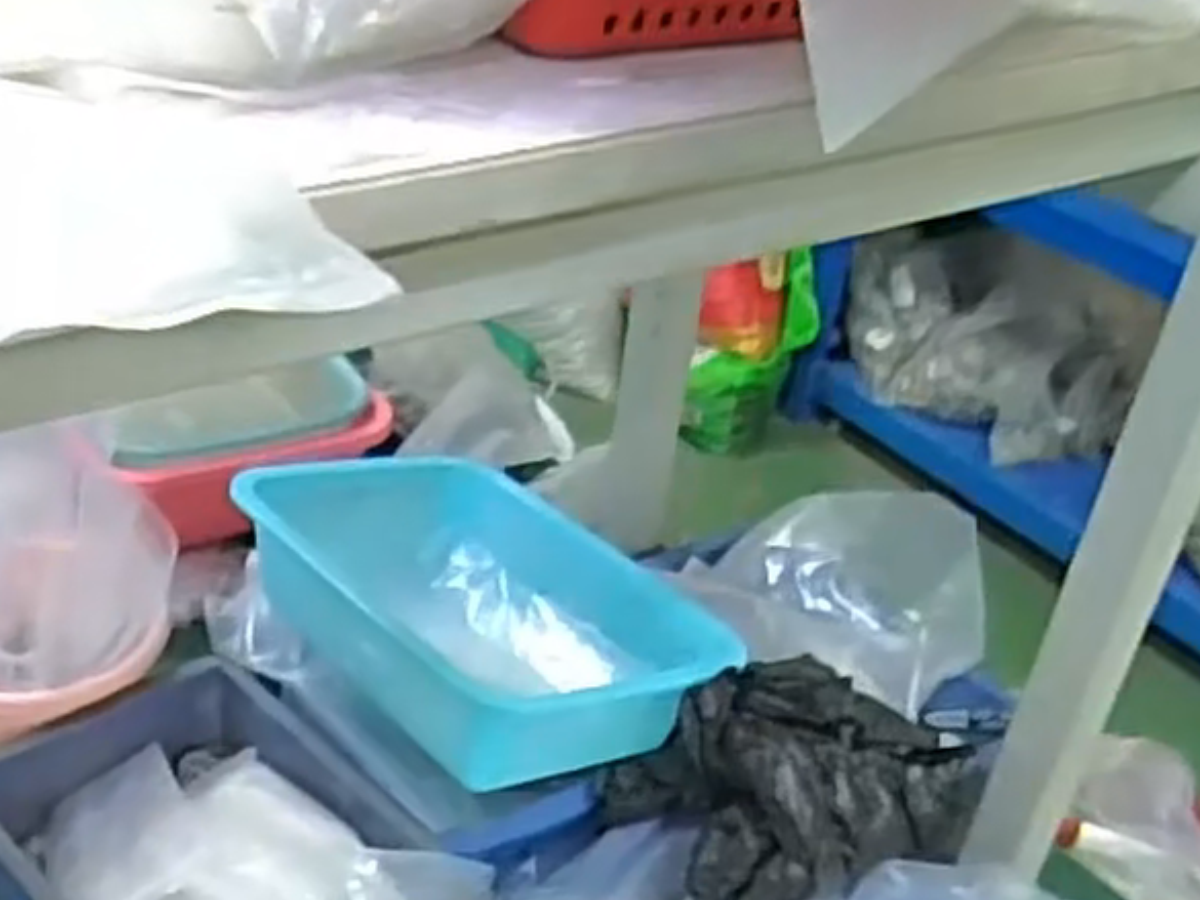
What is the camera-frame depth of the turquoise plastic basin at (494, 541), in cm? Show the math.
Edge pixels: (318, 463), (643, 754)
Actual size parallel to the image plane: about 24.4 cm
Apparent size = sqrt((643 - 318)^2 + (754 - 463)^2) = 436 px
Focal length: about 1480 px
Depth = focal length * actual size / apparent size = 1480 * 24.4 / 436 = 82.8 cm
